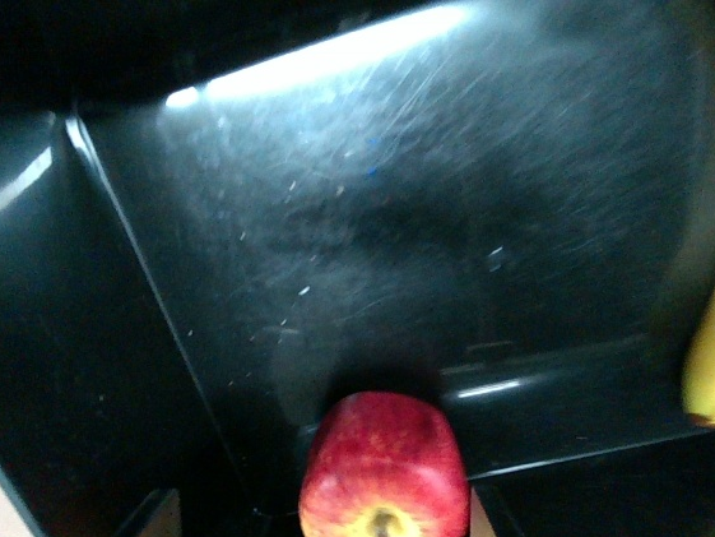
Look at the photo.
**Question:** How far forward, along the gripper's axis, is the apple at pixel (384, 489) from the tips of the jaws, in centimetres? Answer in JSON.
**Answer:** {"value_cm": 1.3}

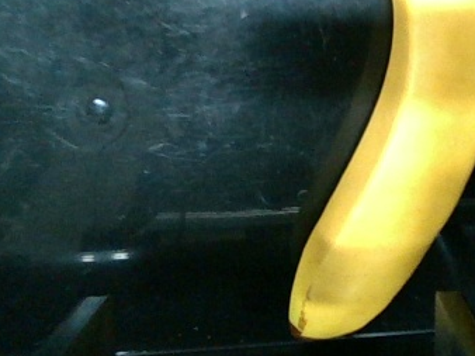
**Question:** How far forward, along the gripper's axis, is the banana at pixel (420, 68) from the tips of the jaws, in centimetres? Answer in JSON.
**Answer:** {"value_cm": 1.1}

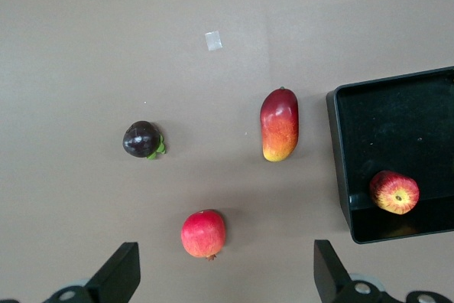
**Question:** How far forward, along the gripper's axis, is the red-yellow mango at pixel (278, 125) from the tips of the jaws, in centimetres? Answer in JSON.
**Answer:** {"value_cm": 30.9}

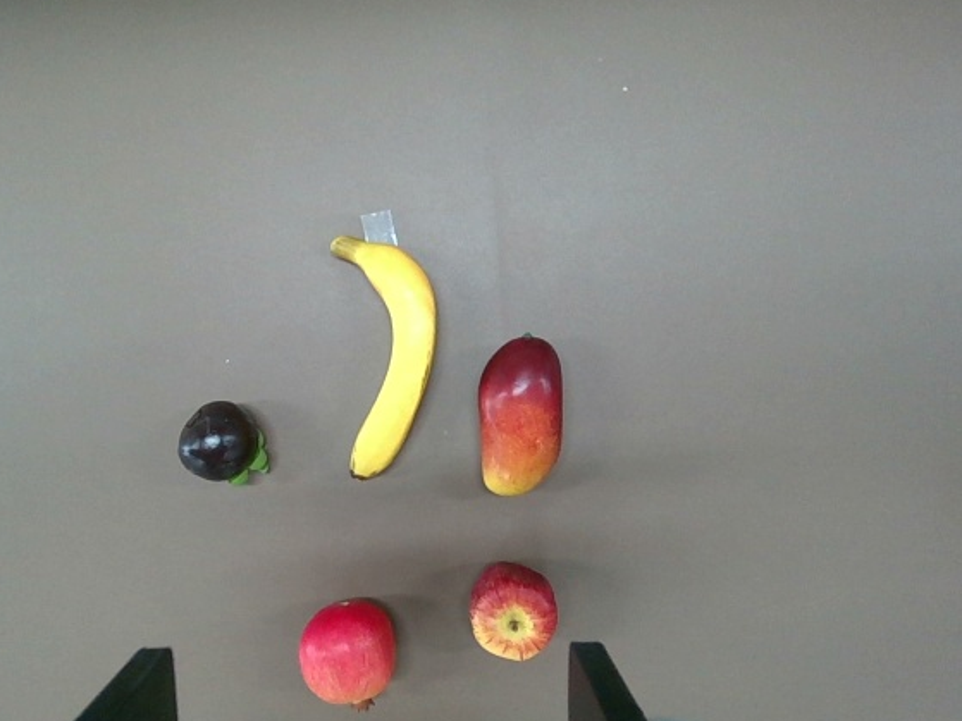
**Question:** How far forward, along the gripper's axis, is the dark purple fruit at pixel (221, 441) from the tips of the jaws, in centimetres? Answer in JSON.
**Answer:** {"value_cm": 33.9}

